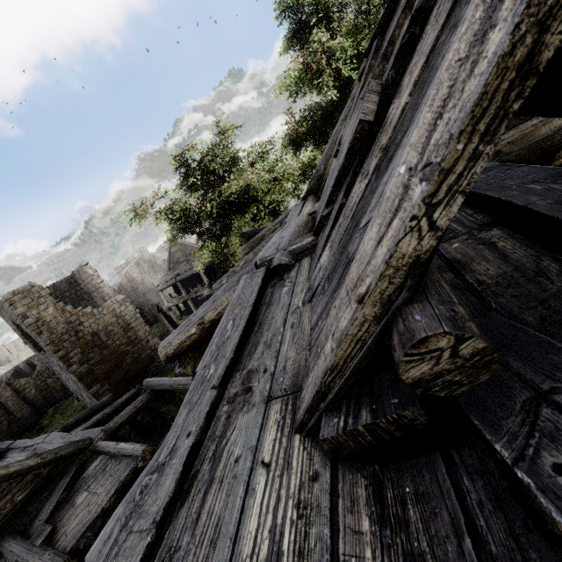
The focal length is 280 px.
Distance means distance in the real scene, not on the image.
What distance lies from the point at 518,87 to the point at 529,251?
4.11 ft

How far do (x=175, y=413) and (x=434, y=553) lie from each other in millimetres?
15937

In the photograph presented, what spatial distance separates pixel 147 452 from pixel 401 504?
324 inches

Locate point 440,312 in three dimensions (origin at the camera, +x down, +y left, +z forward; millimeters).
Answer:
(85, -436, 770)

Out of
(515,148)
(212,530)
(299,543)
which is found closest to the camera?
(299,543)

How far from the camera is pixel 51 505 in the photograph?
6.59 meters

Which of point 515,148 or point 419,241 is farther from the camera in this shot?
point 515,148

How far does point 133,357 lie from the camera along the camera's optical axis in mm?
22484

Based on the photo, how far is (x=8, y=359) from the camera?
75.1m

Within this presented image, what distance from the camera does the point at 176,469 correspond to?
1.45m

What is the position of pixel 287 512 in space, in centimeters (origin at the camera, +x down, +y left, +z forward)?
(86, -2, 104)

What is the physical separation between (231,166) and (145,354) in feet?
53.9

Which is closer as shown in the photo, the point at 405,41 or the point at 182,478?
the point at 182,478

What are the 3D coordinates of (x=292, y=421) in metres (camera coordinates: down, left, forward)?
(0.70, -0.06, 1.39)

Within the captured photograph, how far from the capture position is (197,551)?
1098 millimetres

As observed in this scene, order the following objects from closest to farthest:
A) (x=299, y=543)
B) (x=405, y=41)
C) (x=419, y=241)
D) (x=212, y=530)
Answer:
(x=419, y=241) < (x=299, y=543) < (x=212, y=530) < (x=405, y=41)

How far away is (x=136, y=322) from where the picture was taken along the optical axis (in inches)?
915

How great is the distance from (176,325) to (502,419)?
36.1 metres

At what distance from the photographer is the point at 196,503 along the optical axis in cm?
129

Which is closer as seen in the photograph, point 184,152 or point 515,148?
point 515,148

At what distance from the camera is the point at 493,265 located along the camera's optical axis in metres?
1.56

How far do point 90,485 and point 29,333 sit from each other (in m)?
18.1

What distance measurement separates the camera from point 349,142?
2115 millimetres
